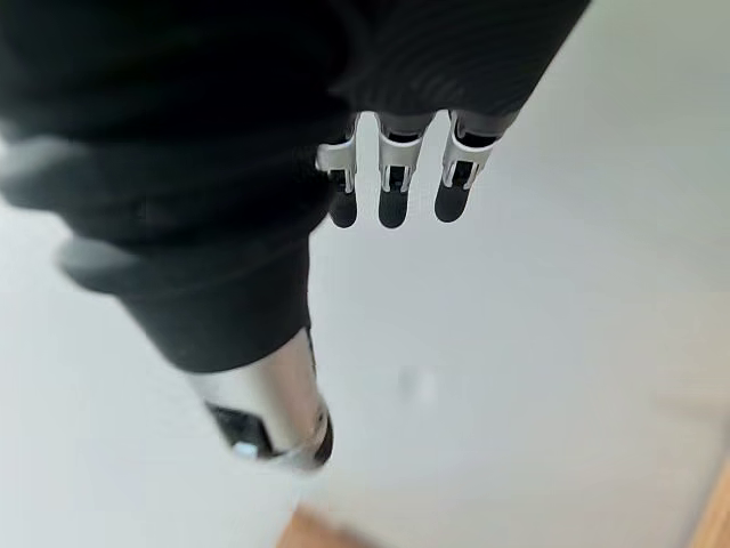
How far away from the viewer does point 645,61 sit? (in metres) 0.372 metres
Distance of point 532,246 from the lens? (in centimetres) 37.4 centimetres
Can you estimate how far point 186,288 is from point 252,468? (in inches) 13.6 inches
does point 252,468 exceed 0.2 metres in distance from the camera yep
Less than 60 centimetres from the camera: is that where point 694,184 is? yep
